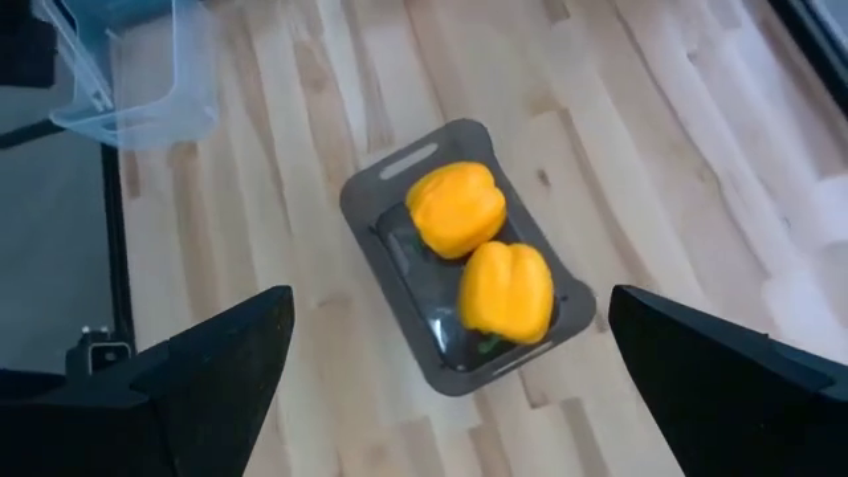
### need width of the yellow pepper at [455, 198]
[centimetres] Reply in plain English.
From the image, the width of the yellow pepper at [455, 198] is estimated at 7.4 cm.

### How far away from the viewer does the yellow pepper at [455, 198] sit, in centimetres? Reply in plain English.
Relative to the camera, the yellow pepper at [455, 198] sits at a depth of 35.5 cm.

